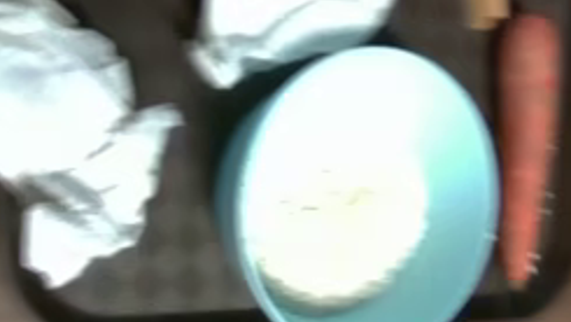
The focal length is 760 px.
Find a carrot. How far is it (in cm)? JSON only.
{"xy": [530, 33], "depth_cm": 34.8}
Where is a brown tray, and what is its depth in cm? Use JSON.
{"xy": [161, 297], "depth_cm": 30.3}
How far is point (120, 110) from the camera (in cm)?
25.2
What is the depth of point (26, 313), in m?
0.269
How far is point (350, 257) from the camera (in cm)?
32.6
